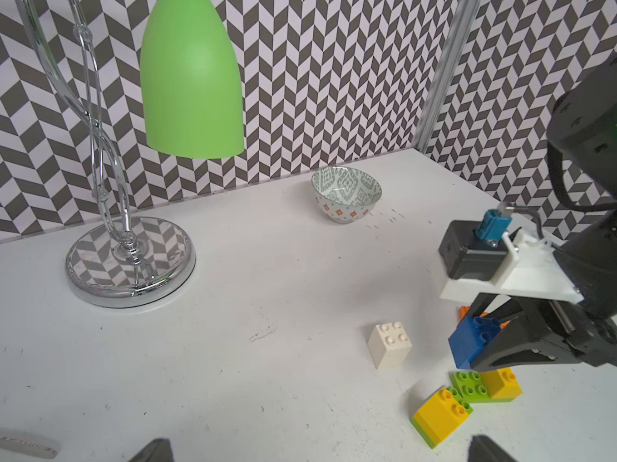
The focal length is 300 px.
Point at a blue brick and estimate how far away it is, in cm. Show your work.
Location: (467, 342)
Opposite edges: (454, 360), (486, 318)
Size in the image = √((486 − 454)² + (360 − 318)²) = 53 px
True size ≈ 5.0 cm
Depth = focal length × true size ÷ size in the image = 300 × 5.0 ÷ 53 = 28.3 cm
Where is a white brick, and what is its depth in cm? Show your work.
Location: (390, 345)
Opposite edges: (380, 324), (398, 367)
Size in the image = √((398 − 380)² + (367 − 324)²) = 47 px
True size ≈ 5.2 cm
Depth = focal length × true size ÷ size in the image = 300 × 5.2 ÷ 47 = 33.2 cm
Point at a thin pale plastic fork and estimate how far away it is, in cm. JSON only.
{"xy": [10, 444], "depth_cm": 24.1}
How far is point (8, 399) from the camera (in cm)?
26.8
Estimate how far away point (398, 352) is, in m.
0.324
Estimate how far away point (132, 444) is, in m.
0.258
